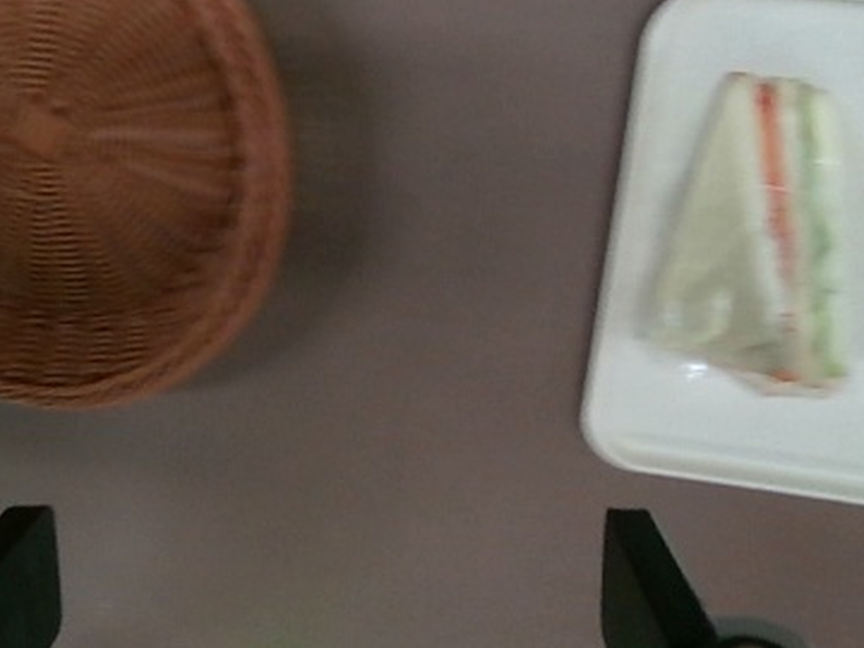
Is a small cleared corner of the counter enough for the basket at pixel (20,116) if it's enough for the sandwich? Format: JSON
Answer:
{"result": "no"}
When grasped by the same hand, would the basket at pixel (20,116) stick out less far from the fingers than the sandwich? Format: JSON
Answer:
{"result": "no"}
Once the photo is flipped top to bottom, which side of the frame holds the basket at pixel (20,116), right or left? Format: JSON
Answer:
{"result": "left"}
